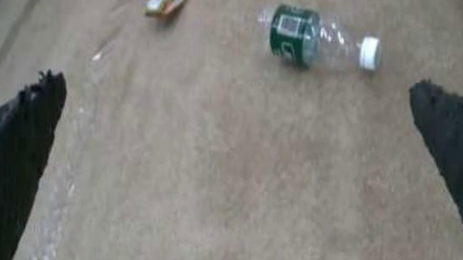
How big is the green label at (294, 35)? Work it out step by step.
True size ≈ 6.7 cm
Opposite edges: (270, 30), (317, 40)
Size in the image = √((317 − 270)² + (40 − 30)²) = 48 px
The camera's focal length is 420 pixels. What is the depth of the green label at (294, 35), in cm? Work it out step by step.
Depth = focal length × true size / size in the image = 420 × 6.7 / 48 = 58.6 cm
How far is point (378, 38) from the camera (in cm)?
59.4
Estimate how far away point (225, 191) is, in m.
0.542
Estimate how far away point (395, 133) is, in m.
0.495
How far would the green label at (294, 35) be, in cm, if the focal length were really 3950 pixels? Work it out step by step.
Depth = focal length × true size / size in the image = 3950 × 6.7 / 48 = 551.4 cm
